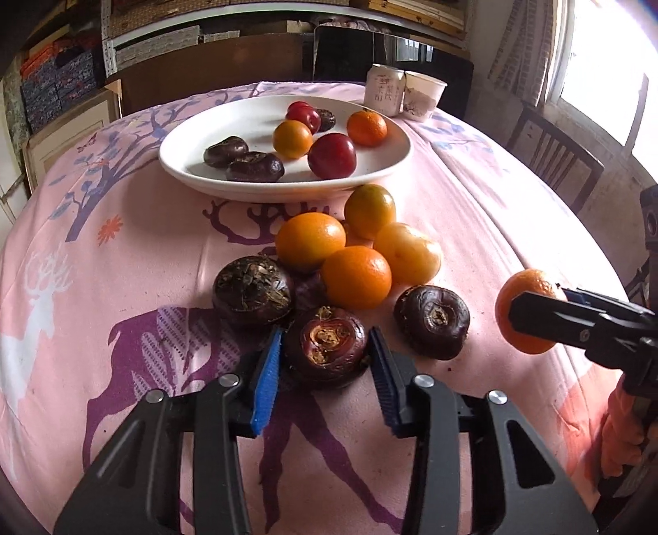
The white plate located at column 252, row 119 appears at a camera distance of 28.1 centimeters.
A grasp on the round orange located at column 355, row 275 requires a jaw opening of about 3.4 centimeters.
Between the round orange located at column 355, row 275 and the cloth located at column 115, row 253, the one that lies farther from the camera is the cloth.
